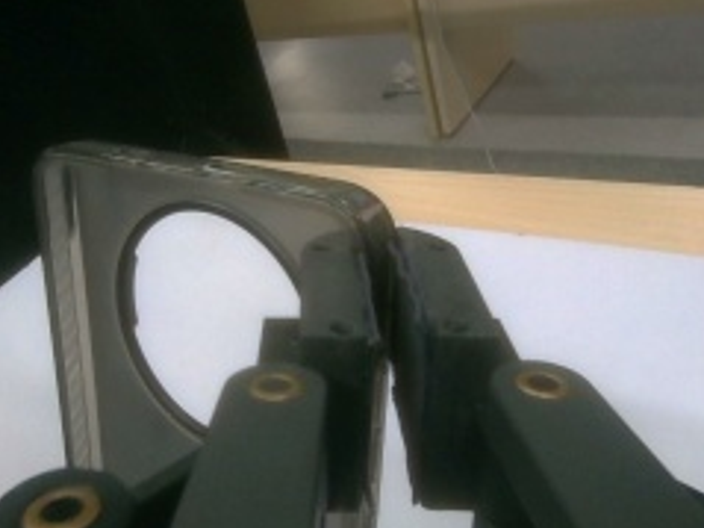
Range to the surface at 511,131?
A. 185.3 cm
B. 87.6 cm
A
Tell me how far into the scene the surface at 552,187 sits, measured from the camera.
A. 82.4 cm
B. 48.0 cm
B
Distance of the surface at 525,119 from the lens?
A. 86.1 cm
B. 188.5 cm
B
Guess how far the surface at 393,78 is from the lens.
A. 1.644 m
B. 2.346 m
B
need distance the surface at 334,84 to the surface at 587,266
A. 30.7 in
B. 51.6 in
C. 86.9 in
C
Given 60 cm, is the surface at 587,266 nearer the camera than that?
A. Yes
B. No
A
